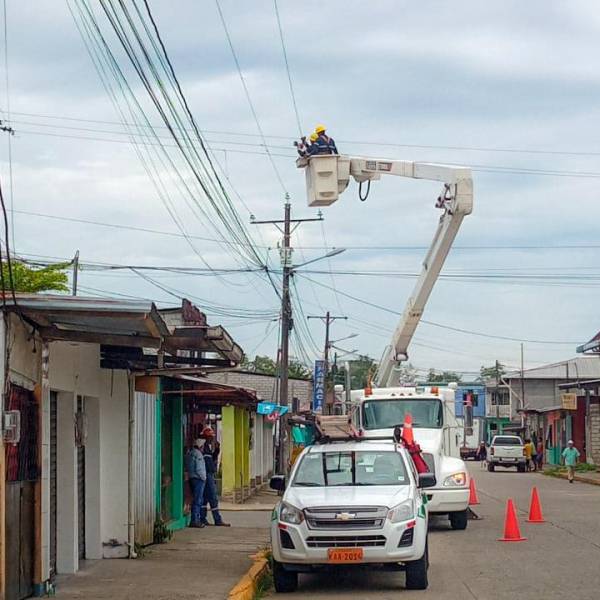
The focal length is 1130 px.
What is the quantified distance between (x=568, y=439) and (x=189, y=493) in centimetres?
4741

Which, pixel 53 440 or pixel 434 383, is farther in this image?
pixel 434 383

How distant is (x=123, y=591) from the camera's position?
12703 millimetres

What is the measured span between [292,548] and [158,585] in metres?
1.62

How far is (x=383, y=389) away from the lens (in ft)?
80.8

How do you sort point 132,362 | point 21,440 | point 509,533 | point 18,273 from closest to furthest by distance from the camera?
point 21,440, point 132,362, point 509,533, point 18,273

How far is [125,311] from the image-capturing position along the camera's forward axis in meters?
10.7

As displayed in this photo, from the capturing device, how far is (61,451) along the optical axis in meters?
14.1

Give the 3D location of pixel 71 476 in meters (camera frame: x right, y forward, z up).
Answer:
(-2.86, 14.08, -2.21)

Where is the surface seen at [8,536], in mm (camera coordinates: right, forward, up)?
(-2752, 10633, -2233)

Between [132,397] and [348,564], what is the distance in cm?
482

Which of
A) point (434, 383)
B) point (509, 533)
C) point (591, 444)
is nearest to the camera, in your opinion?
point (509, 533)

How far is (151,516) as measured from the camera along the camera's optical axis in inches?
706

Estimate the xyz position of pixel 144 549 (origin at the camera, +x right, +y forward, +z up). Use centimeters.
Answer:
(-234, 1698, -376)

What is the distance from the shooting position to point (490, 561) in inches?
645

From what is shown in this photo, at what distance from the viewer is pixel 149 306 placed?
10.9 m

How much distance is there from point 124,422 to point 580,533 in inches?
366

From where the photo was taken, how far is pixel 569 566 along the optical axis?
15.5 m

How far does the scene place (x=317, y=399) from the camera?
5691 cm

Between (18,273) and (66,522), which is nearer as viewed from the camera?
(66,522)

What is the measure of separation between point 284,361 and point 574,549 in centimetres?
2090

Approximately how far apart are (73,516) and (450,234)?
11387mm

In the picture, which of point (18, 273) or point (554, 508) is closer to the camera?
point (554, 508)
